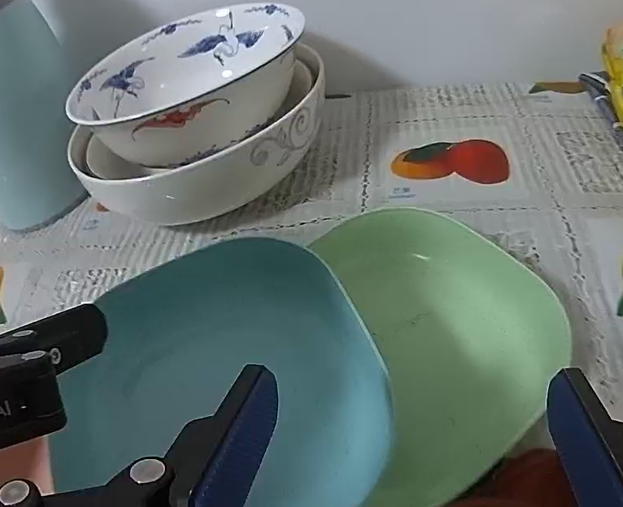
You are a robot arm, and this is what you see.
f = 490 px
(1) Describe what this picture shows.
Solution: A gripper with dark fingers reaches over a blue-green plate and a light green plate on a table with a fruit-printed cloth, with a stack of patterned white bowls behind them.
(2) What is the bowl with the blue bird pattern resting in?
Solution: Other white bowls, stacked under it
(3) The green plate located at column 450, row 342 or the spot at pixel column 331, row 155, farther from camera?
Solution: spot at pixel column 331, row 155
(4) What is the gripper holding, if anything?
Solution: Nothing that can be seen
